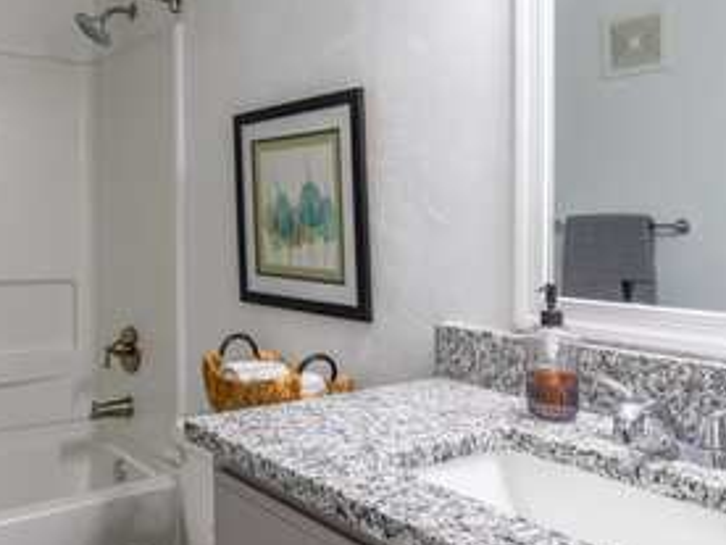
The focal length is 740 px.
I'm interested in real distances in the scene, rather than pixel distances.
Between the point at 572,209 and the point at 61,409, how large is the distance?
2.23 meters

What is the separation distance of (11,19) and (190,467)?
1.86m

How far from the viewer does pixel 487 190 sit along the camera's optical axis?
1.45m

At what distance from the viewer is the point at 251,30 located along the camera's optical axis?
199cm

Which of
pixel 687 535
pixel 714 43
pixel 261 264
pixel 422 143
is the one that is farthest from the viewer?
pixel 261 264

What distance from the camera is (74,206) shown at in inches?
112

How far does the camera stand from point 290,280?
74.7 inches

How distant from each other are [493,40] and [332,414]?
0.76 m

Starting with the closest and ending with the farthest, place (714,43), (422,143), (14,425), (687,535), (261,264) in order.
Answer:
1. (687,535)
2. (714,43)
3. (422,143)
4. (261,264)
5. (14,425)

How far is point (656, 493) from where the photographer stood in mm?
1020

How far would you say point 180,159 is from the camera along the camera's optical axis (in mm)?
2303

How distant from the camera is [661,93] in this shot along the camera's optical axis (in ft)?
4.16

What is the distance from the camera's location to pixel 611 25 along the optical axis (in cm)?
131

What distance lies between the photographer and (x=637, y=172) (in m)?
1.31

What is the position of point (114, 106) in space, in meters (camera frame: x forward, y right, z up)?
(2.72, -0.97, 0.64)

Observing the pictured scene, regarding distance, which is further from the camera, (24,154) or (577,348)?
(24,154)

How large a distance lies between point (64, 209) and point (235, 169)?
1.14m

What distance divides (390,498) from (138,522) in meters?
1.60

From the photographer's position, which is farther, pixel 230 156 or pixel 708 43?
pixel 230 156

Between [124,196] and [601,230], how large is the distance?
1872 millimetres

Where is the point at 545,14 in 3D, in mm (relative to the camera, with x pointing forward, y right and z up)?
(1366, 319, 468)

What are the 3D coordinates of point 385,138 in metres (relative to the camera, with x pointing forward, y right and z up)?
(1.64, 0.04, 0.30)

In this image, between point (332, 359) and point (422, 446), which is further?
point (332, 359)
